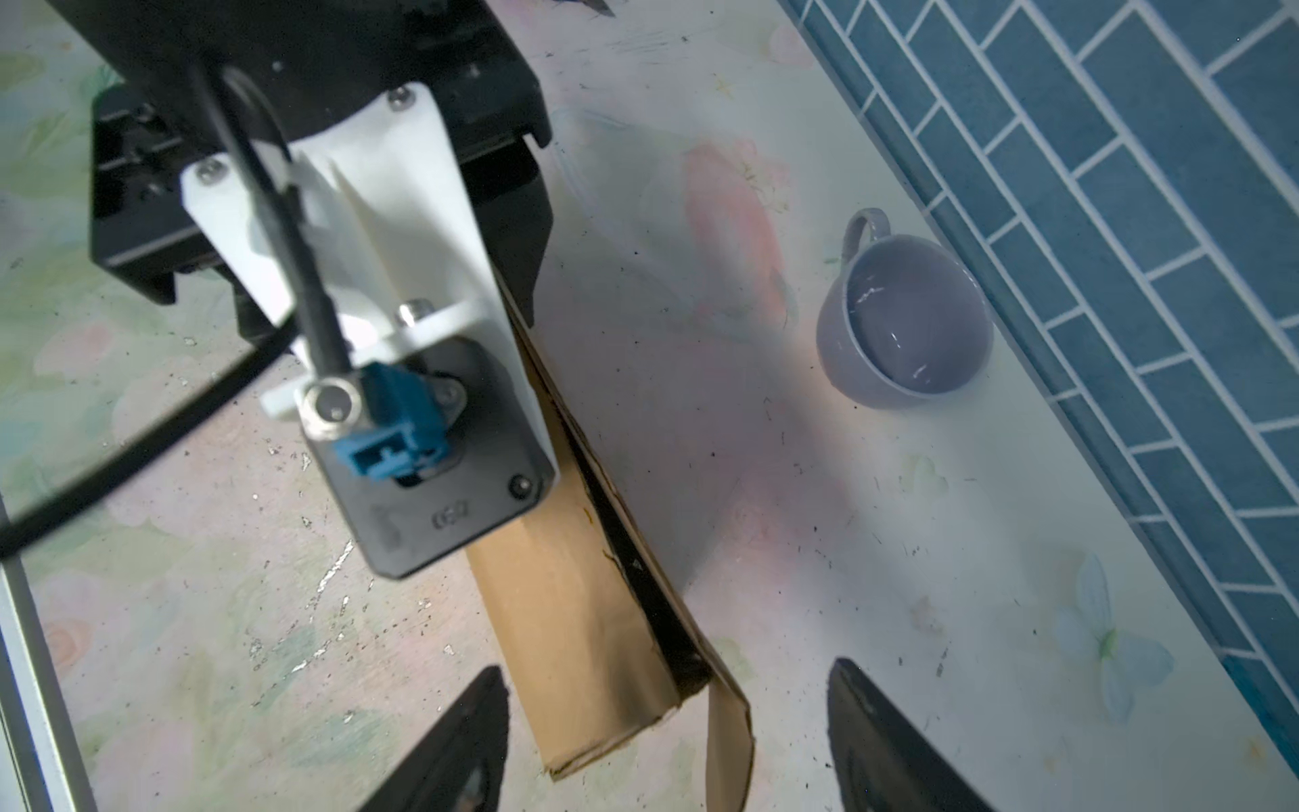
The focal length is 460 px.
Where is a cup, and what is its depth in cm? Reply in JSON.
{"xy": [904, 325], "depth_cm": 39.0}
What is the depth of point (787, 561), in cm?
34.9
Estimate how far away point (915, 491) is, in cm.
38.4
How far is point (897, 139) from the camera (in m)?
0.49
